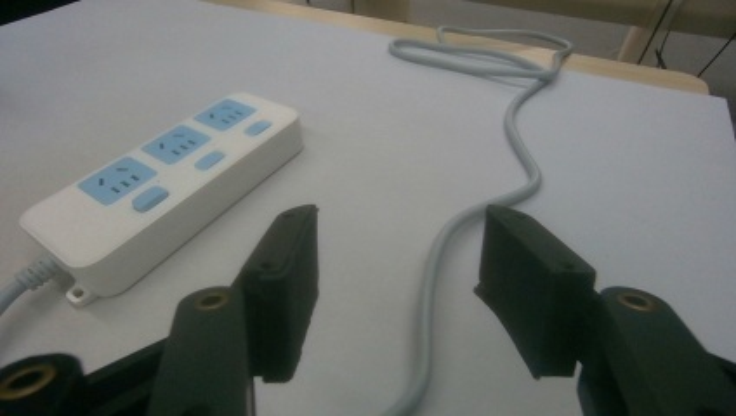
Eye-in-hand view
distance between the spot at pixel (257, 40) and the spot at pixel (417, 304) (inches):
14.9
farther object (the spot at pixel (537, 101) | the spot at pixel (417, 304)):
spot at pixel (537, 101)
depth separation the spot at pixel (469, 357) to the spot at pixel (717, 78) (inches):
58.7
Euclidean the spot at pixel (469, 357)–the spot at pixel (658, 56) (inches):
79.0
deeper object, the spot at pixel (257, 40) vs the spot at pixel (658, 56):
spot at pixel (658, 56)
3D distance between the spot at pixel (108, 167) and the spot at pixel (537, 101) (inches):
13.1
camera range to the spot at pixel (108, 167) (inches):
9.1
